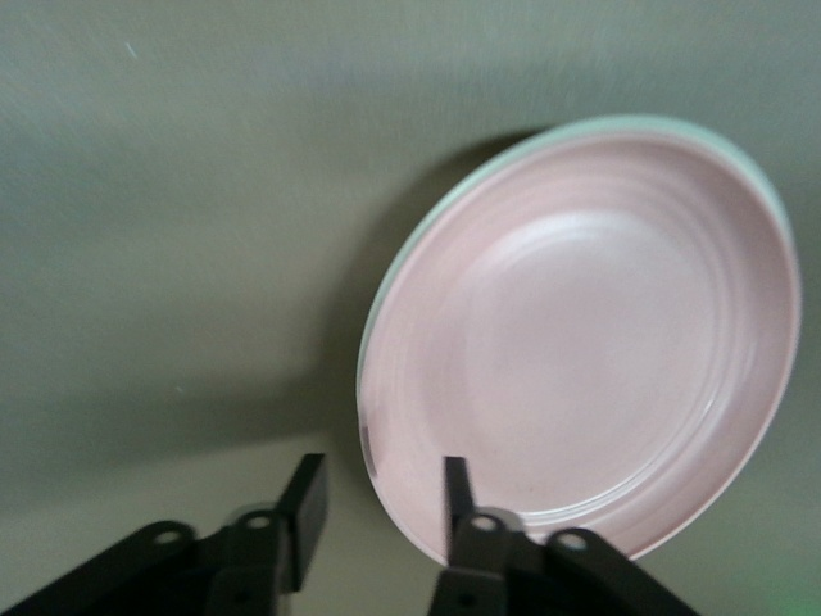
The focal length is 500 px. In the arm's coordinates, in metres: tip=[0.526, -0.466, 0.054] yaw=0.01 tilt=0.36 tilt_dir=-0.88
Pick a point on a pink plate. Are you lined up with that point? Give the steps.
Pink plate: pixel (583, 330)
Where the gripper would land: (370, 451)
Offset right in the image ~ 0.091 m
Offset up in the image ~ 0.036 m
Image right, in the arm's axes = (cos(yaw), sin(yaw)) = (cos(0.01), sin(0.01)) = (1.000, 0.010)
Image up, in the arm's axes = (-sin(yaw), cos(yaw)) = (-0.010, 1.000)
Move = offset right * image right + offset up * image up = 0.091 * (1.000, 0.010) + 0.036 * (-0.010, 1.000) = (0.091, 0.037) m
New position = tip + move = (0.526, -0.466) + (0.091, 0.037) = (0.617, -0.429) m
Length of the move = sqrt(0.091**2 + 0.037**2) = 0.098 m
Lined up (within 0.02 m)? 0.098 >= 0.02, so no
